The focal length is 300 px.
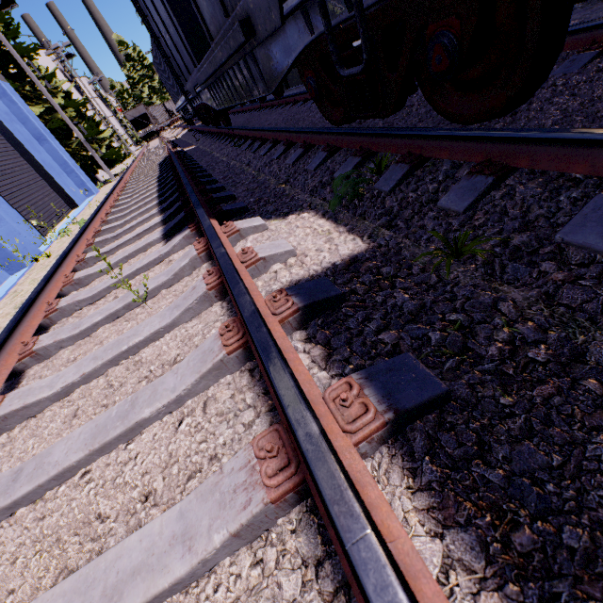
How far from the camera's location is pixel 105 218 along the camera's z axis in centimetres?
641

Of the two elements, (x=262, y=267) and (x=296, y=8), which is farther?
(x=296, y=8)

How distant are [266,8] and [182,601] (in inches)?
171

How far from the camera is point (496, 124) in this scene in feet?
8.25

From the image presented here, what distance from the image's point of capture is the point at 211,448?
1.34 meters

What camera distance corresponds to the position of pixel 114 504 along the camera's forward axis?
1329 mm

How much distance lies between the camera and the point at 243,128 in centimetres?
775

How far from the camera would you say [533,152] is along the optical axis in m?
1.79

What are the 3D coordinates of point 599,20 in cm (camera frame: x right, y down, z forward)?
(271, -255, 274)

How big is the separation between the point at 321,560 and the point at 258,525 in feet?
0.73

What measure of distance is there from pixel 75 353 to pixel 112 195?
25.7ft

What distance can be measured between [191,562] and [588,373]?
1.48 meters

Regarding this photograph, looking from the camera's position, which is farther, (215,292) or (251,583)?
(215,292)

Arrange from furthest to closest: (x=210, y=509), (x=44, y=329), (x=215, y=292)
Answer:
(x=44, y=329) > (x=215, y=292) > (x=210, y=509)

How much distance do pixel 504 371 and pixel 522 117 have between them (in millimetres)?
2396

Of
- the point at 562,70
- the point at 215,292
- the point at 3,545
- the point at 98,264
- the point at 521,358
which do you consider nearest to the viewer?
the point at 521,358

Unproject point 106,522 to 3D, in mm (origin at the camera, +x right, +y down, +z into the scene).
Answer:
(-826, 938, 1280)

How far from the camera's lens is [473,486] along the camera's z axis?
0.88m

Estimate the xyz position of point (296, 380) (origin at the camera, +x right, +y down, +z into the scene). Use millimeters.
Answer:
(-18, 272, 1041)

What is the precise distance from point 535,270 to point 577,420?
756mm

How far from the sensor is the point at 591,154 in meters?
1.55

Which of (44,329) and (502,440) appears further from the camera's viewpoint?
(44,329)

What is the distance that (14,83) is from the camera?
15.4m
